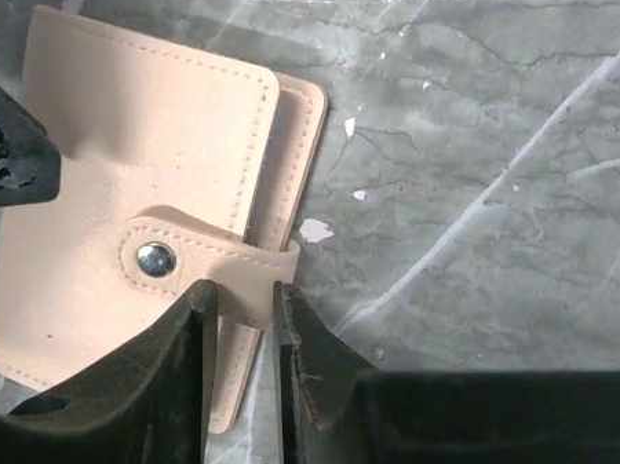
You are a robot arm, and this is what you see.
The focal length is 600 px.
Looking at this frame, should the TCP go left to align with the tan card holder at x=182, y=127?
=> Yes
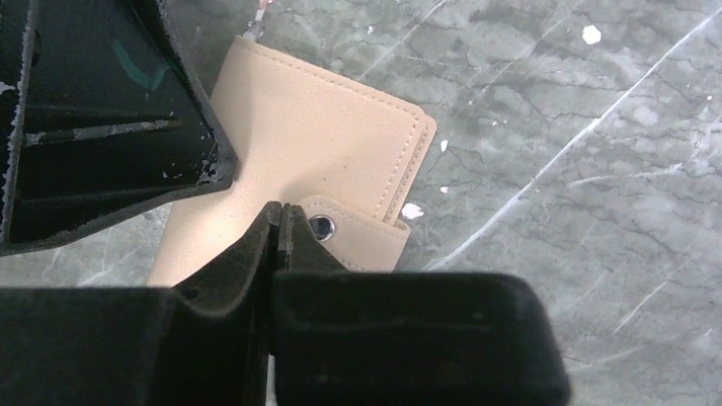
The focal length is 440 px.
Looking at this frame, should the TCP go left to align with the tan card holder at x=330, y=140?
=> No
